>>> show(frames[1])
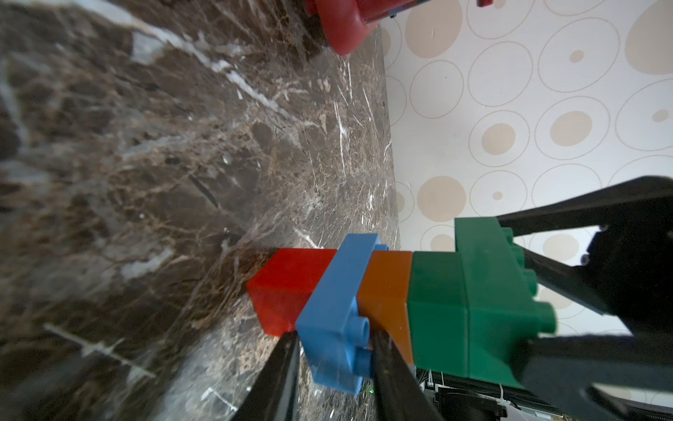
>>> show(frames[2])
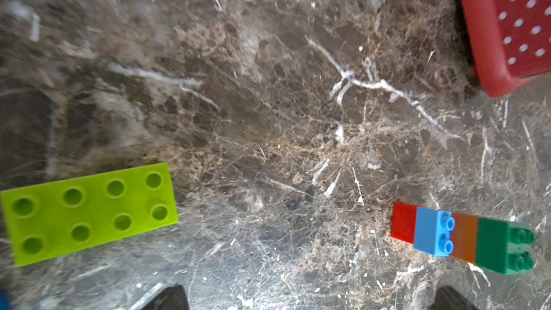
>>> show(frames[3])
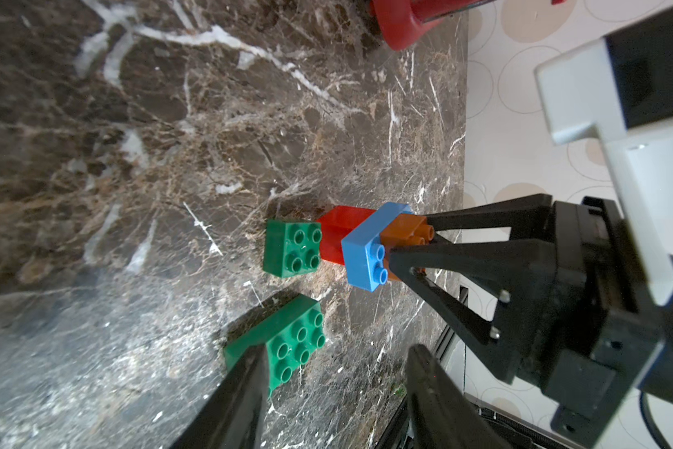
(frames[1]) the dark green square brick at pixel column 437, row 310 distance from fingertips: 43 millimetres
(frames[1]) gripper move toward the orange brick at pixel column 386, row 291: 21 millimetres right, 20 millimetres up, 6 millimetres forward
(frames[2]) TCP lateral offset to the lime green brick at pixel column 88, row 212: 103 millimetres left
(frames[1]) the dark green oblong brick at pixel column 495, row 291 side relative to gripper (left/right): Right
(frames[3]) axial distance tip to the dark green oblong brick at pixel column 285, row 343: 50 millimetres
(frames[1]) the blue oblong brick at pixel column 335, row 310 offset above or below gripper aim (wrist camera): 17 millimetres up
